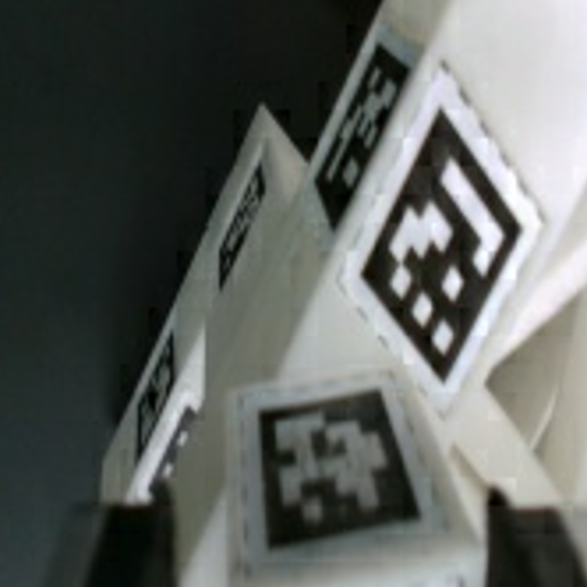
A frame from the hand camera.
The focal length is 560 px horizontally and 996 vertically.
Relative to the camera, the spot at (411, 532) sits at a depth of sixty-four millimetres.
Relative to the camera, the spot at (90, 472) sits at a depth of two hundred three millimetres.
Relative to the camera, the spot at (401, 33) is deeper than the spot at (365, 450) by twenty-one millimetres.
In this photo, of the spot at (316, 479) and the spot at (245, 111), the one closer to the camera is the spot at (316, 479).
